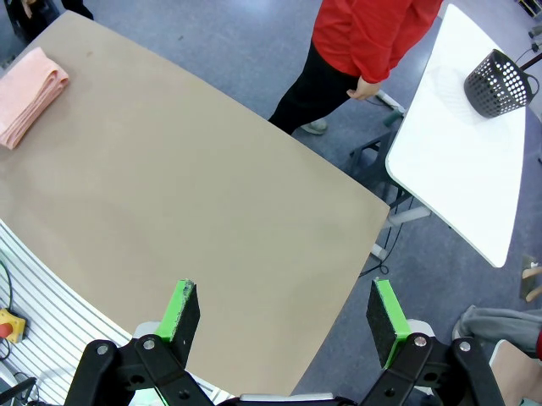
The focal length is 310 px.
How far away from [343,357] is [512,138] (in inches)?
56.90

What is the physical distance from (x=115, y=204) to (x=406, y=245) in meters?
1.689

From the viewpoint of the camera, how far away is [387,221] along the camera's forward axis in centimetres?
153.7

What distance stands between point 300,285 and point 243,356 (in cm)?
20.9

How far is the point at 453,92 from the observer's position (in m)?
0.964

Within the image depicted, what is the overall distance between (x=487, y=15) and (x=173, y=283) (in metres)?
3.377

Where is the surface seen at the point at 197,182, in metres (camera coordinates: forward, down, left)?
(0.684, -0.059, 0.170)

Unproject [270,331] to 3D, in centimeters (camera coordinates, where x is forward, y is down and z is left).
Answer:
(65.1, 27.8, 0.4)

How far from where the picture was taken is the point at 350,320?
163.6 cm

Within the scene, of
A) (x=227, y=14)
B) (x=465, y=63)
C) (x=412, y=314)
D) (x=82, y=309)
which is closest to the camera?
(x=82, y=309)

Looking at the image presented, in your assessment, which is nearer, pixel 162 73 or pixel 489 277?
pixel 162 73

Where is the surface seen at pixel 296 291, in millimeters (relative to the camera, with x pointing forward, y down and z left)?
(682, 190, -56)

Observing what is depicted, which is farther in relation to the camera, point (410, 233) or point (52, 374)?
point (410, 233)

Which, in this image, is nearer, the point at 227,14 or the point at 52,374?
the point at 52,374

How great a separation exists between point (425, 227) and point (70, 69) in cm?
204.6

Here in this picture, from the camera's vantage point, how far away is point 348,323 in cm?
163.0

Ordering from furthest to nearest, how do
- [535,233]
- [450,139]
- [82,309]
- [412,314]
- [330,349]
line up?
[535,233] > [412,314] > [330,349] > [450,139] > [82,309]

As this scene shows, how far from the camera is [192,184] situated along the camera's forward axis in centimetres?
68.0

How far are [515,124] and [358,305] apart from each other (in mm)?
1285

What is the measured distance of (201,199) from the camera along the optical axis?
26.70 inches

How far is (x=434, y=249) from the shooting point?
6.034 feet

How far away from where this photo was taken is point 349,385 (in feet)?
5.110

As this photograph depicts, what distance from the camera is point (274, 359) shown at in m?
0.640
